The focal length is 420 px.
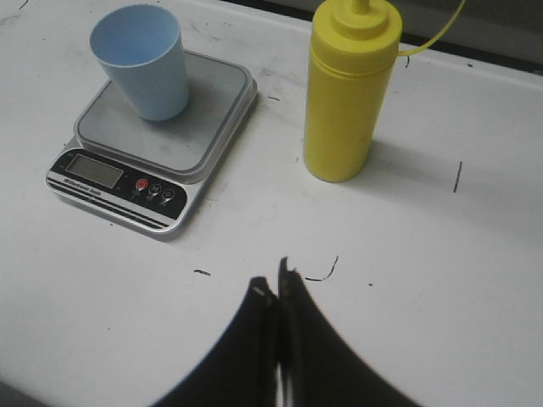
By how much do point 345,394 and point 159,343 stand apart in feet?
1.02

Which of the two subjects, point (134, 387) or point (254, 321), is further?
point (134, 387)

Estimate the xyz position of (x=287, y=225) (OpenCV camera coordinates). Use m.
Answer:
(0.017, 0.030, 0.392)

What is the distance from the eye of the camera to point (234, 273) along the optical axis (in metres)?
0.37

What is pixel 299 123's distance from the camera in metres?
0.45

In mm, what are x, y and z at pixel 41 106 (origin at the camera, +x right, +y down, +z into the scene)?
(-256, -99, 476)

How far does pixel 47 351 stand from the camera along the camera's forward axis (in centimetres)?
34.3

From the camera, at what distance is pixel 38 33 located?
0.54m

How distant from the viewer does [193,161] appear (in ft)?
1.27

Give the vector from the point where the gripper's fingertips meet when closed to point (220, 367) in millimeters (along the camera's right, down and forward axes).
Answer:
(-11, -2, -45)

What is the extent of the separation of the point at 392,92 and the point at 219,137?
0.682 ft

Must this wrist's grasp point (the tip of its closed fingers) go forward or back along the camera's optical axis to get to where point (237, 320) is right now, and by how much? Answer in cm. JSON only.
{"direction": "back", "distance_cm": 2.8}

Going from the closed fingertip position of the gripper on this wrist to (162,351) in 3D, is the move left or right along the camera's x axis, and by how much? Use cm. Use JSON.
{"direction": "left", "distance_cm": 8.9}

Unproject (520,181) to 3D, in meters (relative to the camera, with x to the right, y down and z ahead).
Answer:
(0.244, -0.012, 0.409)

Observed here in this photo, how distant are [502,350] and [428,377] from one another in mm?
65

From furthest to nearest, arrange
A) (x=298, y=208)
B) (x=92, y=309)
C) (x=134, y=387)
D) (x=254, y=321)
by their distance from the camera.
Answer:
1. (x=298, y=208)
2. (x=92, y=309)
3. (x=134, y=387)
4. (x=254, y=321)

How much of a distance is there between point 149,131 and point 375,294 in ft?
0.84

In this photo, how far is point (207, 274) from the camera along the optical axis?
0.37 m

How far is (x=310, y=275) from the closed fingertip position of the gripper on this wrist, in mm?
258

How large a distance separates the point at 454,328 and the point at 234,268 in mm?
189

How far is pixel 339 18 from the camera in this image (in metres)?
0.27

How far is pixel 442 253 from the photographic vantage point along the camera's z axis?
0.38m

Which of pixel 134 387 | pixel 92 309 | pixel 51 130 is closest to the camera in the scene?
pixel 134 387

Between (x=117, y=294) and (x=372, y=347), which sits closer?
(x=372, y=347)

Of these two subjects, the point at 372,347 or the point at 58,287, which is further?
the point at 58,287

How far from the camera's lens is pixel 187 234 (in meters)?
0.39

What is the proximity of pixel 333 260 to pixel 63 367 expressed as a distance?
0.24 m
